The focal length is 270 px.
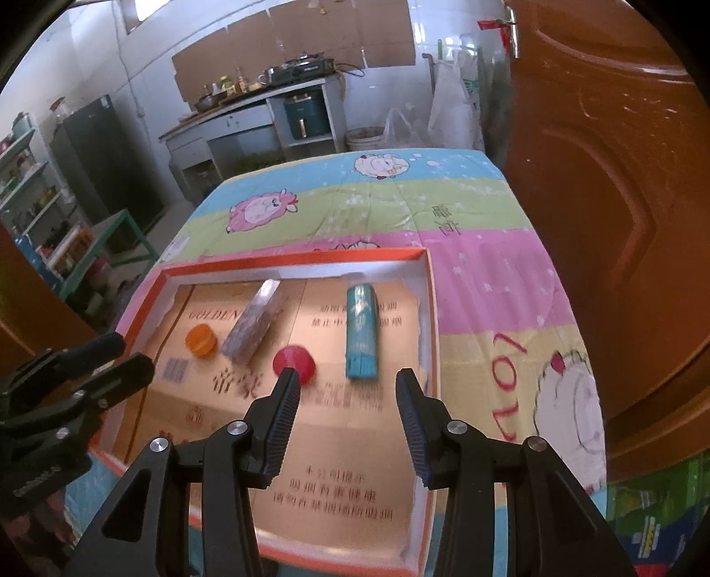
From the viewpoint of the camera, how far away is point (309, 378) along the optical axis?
0.623 feet

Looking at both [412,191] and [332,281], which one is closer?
[332,281]

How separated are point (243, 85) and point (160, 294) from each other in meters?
1.976

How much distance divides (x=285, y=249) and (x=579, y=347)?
1.010ft

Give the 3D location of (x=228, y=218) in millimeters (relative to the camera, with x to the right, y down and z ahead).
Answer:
(-188, -134, 382)

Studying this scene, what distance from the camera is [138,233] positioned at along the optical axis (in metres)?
1.182

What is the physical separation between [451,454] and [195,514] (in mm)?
190

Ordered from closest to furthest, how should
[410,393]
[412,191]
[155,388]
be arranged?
[410,393]
[155,388]
[412,191]

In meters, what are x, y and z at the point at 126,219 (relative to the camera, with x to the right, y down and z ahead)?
(-1.231, -0.466, 1.084)

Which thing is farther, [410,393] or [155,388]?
[155,388]

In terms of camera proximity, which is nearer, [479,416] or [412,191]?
[479,416]

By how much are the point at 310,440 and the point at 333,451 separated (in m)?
0.017

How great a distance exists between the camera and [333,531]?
0.125 m

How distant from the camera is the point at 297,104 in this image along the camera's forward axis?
1.245 meters

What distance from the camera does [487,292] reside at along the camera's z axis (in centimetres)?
21.5

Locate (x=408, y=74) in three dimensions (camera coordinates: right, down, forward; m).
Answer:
(0.375, -1.469, 1.268)

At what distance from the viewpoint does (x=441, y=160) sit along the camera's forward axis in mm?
384

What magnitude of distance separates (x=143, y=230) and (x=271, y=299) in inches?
105.36

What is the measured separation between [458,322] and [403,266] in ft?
0.212

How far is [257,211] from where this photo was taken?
0.373 m

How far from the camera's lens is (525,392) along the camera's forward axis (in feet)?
0.516

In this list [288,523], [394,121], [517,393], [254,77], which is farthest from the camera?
[254,77]

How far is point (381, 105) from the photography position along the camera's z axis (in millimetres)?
1451
